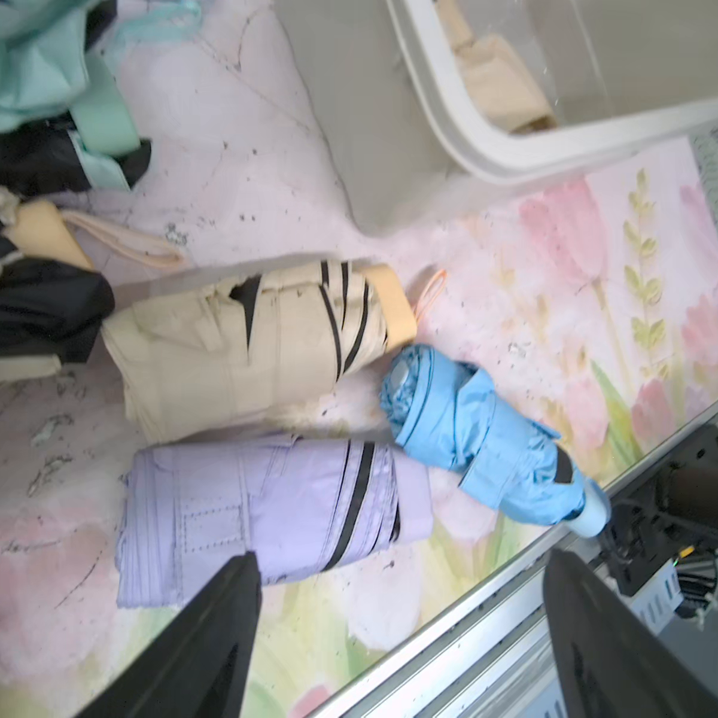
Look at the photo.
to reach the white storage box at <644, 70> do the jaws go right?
yes

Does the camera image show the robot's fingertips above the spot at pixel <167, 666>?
Yes.

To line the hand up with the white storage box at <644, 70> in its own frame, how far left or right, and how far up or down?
The in-plane displacement from the gripper axis to the white storage box at <644, 70> amounts to 7.6 inches right and 5.1 inches up.

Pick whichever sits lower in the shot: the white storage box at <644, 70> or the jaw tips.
The jaw tips are lower in the shot.

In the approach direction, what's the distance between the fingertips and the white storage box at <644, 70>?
For the fingertips to be even with the white storage box at <644, 70>, the arm must advance 12.5 inches.

